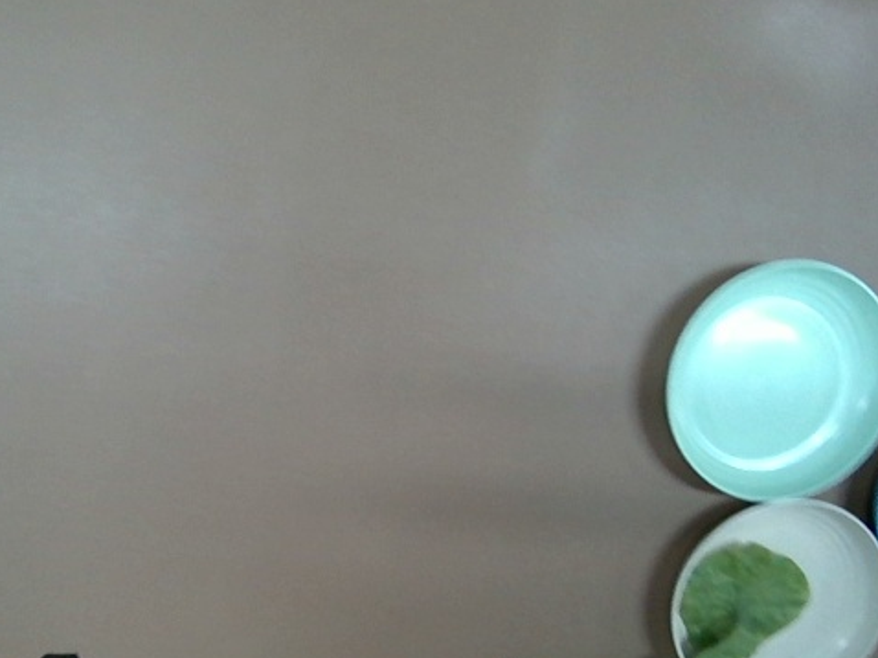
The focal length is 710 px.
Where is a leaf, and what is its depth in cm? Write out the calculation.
Location: (739, 603)
Endpoints: (687, 646), (783, 557)
Size in the image = sqrt((783 - 687)**2 + (646 - 557)**2) = 131 px
Actual size ~ 11.4 cm
Distance = focal length * actual size / size in the image = 710 * 11.4 / 131 = 61.8 cm
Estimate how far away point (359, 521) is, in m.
0.605
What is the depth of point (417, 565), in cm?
61.5
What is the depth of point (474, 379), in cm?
58.9
